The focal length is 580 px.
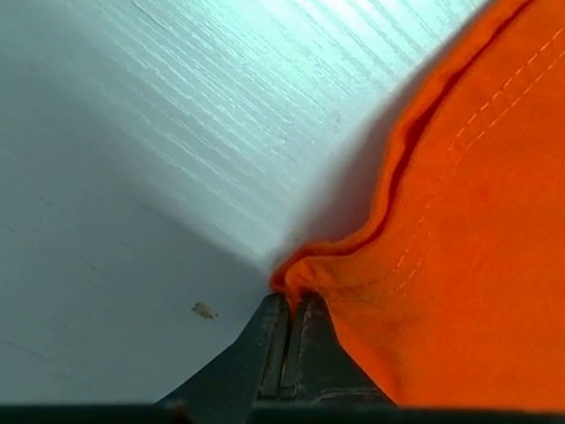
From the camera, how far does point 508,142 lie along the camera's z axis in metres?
0.146

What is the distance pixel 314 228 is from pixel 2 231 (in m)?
0.069

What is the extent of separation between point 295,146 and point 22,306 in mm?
72

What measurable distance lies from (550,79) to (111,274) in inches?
4.54

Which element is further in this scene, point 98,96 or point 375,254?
point 375,254

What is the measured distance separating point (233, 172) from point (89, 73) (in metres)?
0.036

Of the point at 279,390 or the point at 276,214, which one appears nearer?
the point at 279,390

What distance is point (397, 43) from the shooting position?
128 millimetres

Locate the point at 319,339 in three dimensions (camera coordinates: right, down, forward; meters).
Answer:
(0.007, 0.024, 0.108)

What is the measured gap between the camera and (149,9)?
0.113 m

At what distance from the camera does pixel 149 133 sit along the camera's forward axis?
12.3 cm

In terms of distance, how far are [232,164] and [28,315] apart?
0.058m

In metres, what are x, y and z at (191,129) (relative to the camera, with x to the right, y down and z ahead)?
(-0.019, -0.017, 0.125)

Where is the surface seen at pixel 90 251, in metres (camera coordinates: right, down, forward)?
(-0.043, 0.009, 0.131)

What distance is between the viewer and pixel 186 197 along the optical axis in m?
0.131

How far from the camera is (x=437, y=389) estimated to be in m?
0.178

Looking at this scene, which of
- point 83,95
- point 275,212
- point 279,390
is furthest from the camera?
point 275,212

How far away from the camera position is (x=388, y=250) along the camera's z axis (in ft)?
0.474

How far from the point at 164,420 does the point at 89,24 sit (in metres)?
0.091

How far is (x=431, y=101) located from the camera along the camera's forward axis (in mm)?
135

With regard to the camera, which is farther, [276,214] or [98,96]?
[276,214]

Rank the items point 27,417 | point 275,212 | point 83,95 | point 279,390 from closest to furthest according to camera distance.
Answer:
point 27,417
point 279,390
point 83,95
point 275,212

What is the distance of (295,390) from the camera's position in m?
0.084
